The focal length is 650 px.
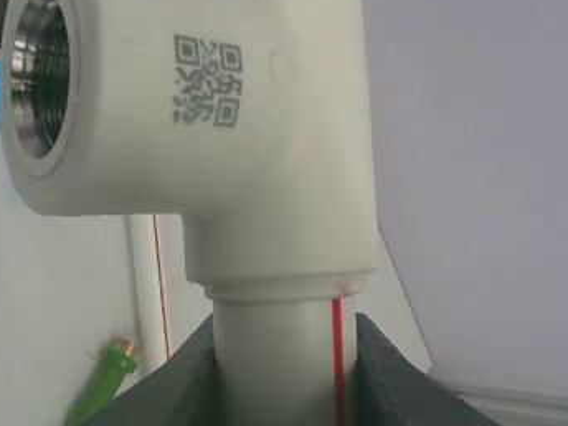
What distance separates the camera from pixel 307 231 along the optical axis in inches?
4.08

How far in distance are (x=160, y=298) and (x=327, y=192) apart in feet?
1.43

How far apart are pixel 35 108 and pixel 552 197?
56.8 cm

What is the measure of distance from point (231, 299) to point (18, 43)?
2.02 inches

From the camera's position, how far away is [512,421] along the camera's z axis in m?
0.71

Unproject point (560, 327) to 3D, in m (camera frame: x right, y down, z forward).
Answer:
(0.284, 0.118, 0.649)

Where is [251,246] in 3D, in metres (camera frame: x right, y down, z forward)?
(-0.005, 0.006, 0.103)

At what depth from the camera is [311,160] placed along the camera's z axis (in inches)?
4.08

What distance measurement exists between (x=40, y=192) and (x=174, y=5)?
0.03 m

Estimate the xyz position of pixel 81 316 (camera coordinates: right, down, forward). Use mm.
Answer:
(-153, 78, 486)

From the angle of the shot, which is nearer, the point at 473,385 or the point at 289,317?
the point at 289,317

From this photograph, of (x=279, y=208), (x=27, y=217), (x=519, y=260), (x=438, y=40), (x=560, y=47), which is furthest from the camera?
(x=519, y=260)

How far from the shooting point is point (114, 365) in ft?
1.58

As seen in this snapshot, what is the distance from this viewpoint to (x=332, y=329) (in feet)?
0.35

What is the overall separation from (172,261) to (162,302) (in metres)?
0.04

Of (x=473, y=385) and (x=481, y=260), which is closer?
(x=481, y=260)

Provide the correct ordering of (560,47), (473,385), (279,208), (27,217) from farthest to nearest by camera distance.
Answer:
1. (473,385)
2. (560,47)
3. (27,217)
4. (279,208)

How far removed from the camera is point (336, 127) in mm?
107

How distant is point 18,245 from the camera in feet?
1.51

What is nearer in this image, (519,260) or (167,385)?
(167,385)

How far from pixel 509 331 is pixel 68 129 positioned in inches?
26.91

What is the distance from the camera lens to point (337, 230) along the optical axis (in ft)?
0.34

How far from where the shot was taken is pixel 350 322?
0.11 m
